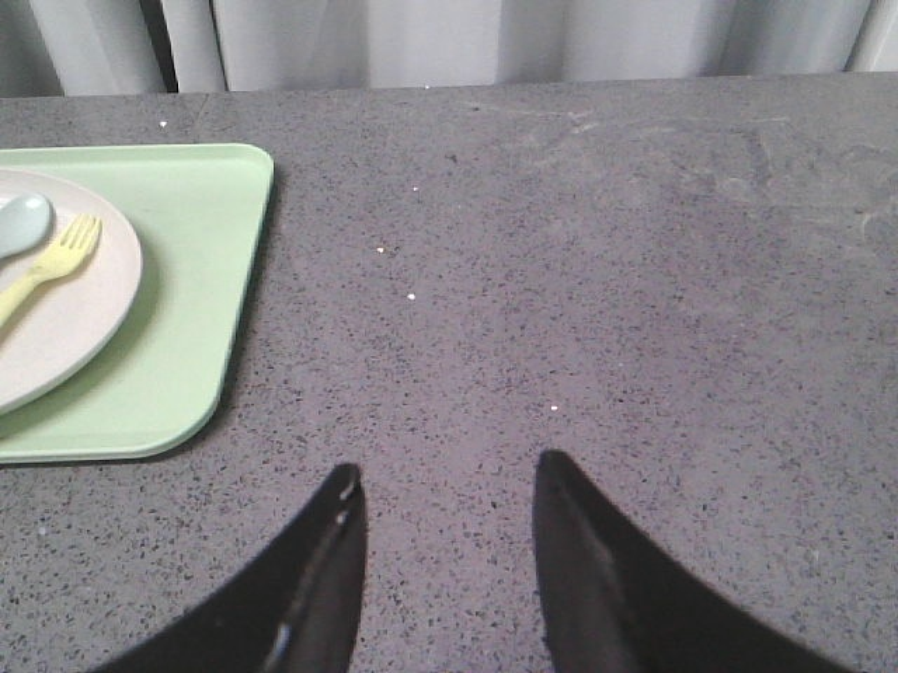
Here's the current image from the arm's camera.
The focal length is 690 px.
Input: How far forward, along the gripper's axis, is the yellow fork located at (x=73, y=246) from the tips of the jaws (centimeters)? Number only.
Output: 31.9
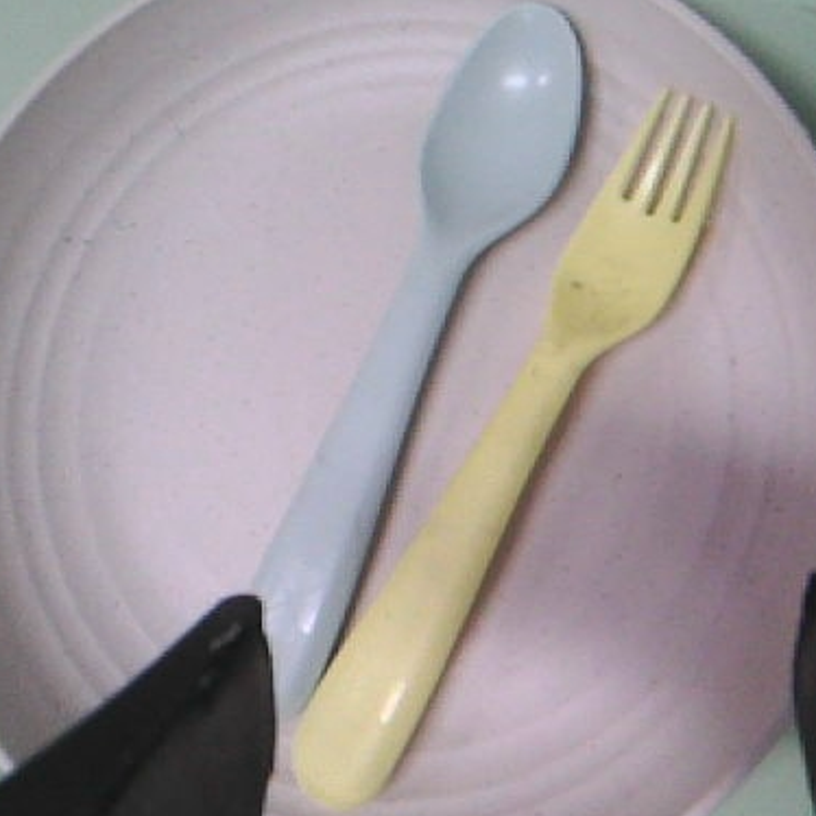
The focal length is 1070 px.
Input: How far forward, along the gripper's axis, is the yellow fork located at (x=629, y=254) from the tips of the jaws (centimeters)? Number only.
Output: 12.1
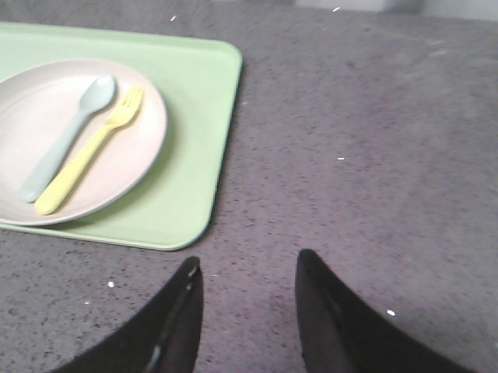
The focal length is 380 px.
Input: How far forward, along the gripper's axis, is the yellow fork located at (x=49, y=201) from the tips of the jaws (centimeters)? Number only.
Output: 20.5
